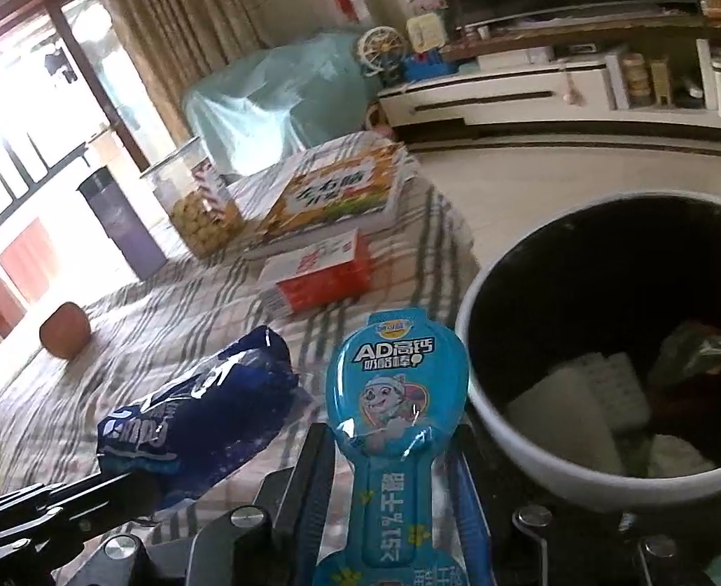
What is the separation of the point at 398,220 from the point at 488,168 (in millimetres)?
1368

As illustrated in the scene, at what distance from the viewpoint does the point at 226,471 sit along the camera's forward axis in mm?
166

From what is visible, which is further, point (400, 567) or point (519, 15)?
point (519, 15)

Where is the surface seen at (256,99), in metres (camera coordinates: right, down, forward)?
(-0.531, -0.984, 1.989)

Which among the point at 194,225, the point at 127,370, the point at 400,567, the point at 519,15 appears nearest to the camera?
the point at 400,567

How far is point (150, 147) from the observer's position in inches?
96.24

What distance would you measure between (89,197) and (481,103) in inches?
62.32

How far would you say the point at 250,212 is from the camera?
63.6 centimetres

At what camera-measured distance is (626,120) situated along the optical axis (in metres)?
1.276

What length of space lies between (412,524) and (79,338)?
651mm

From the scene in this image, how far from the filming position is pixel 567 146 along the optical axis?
147.7 centimetres

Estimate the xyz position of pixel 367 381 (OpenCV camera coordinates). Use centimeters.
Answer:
(0.2, 2.6, 12.3)

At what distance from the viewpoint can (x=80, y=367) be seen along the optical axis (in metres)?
0.503

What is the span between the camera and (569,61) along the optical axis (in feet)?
4.303

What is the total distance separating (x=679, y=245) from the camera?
22.1 centimetres

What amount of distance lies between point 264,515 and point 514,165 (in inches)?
66.00

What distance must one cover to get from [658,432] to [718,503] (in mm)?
145

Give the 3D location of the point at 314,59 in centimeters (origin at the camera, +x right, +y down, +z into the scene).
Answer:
(-24.9, -121.2, 199.5)

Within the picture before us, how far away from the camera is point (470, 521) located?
3.16 inches

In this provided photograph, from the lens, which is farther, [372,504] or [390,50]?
[390,50]

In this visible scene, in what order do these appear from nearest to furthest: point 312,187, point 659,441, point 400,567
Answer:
point 400,567, point 659,441, point 312,187

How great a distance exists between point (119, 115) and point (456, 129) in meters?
1.987

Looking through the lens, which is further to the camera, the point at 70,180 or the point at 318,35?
the point at 70,180
